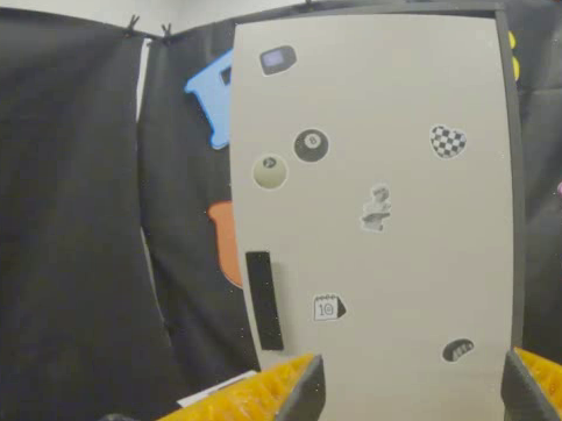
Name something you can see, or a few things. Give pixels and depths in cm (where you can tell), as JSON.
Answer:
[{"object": "tall light-grey shoe cabinet", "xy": [378, 242], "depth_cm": 46.5}, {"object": "narrow black vertical handle", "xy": [263, 300]}]

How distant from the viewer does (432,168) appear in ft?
1.474

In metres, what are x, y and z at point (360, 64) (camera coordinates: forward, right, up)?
(0.466, 0.093, 0.223)

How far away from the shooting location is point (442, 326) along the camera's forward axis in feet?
1.469

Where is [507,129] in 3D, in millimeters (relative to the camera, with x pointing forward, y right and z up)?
(422, 287, 127)

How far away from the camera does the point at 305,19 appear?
481 millimetres

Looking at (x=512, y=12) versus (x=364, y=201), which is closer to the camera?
(x=364, y=201)

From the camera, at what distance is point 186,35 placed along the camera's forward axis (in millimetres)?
1268

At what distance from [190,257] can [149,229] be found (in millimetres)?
187

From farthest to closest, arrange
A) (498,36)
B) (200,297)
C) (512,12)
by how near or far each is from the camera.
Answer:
(200,297), (512,12), (498,36)

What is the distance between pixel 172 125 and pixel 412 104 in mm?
995

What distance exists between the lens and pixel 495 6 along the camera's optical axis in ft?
1.366

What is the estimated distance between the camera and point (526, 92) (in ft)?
2.686

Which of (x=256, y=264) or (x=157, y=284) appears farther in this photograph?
(x=157, y=284)

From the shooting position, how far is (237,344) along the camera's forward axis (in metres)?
1.189

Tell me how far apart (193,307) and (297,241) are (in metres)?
0.883

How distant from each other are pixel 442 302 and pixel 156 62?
4.343 ft

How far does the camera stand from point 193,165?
4.045 ft
